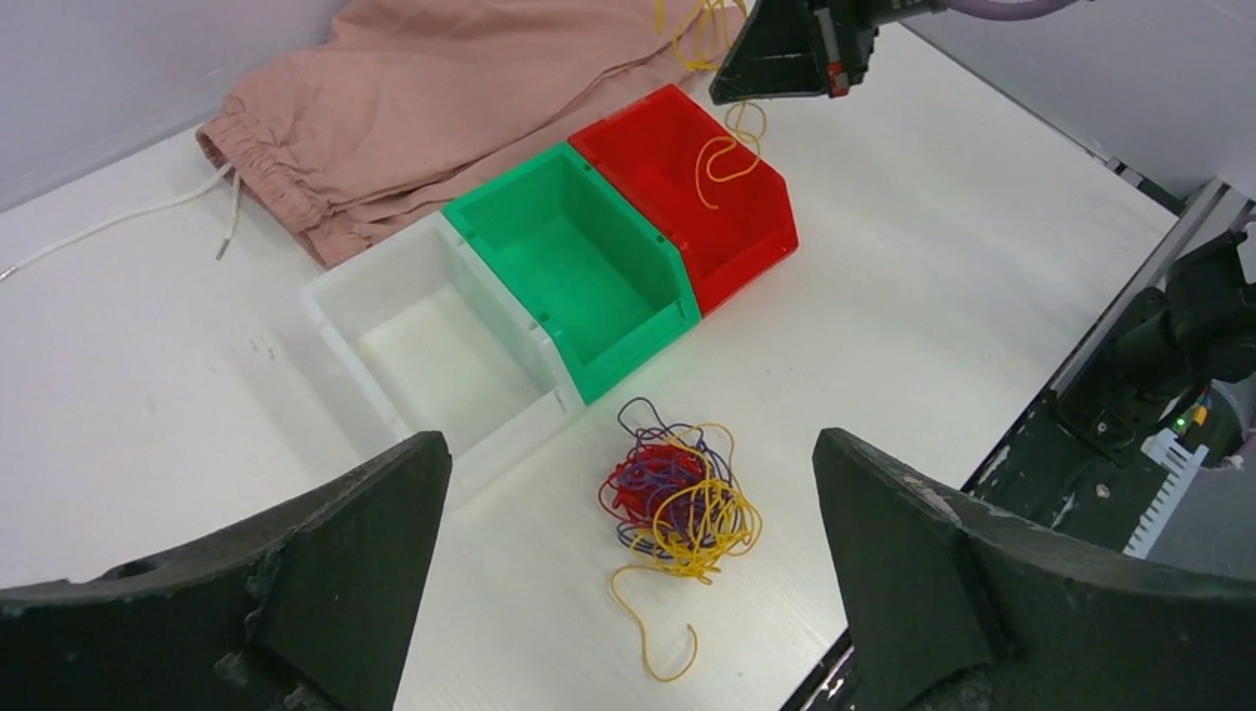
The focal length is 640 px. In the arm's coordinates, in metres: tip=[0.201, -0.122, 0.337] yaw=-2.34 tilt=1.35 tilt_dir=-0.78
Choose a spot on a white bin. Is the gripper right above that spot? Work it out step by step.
White bin: pixel (442, 348)
Where the gripper would land: (601, 596)
Gap right in the image ~ -0.132 m
Gap up in the image ~ 0.187 m
Image right, in the arm's axes = (cos(yaw), sin(yaw)) = (cos(-2.34), sin(-2.34)) = (-0.696, -0.718)
Image up, in the arm's axes = (-sin(yaw), cos(yaw)) = (0.718, -0.696)
Move = gap right * image right + gap up * image up = -0.132 * (-0.696, -0.718) + 0.187 * (0.718, -0.696) = (0.226, -0.035) m
New position = tip + move = (0.201, -0.122) + (0.226, -0.035) = (0.427, -0.157) m
Length of the move = sqrt(0.226**2 + (-0.035)**2) = 0.229 m
Lined up (within 0.02 m)? 0.229 >= 0.02, so no
